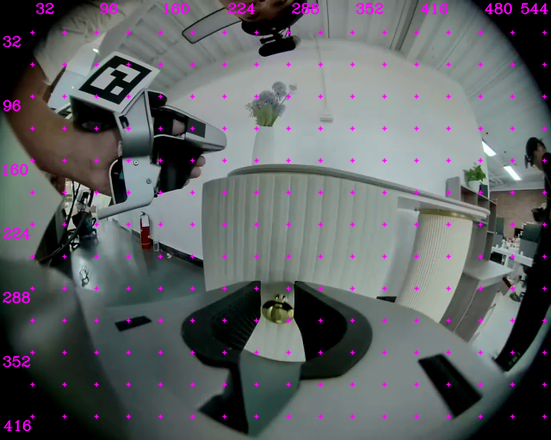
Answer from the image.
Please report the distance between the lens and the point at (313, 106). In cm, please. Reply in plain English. In this image, the depth of the point at (313, 106) is roughly 76.5 cm.
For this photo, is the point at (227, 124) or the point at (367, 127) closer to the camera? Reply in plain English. In the comparison between the point at (227, 124) and the point at (367, 127), the closer to the camera is the point at (367, 127).
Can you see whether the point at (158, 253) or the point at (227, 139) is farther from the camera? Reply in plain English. In terms of distance to the camera, between the point at (158, 253) and the point at (227, 139) the larger belongs to the point at (158, 253).
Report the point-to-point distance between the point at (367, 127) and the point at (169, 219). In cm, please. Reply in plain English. Going straight from the point at (367, 127) to the point at (169, 219) covers 198.6 cm.
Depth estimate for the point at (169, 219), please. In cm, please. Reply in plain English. Along the camera's viewing axis, the point at (169, 219) is 119.3 cm out.
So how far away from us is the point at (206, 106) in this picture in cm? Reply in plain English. Seen from the camera, the point at (206, 106) lies at a depth of 100.2 cm.
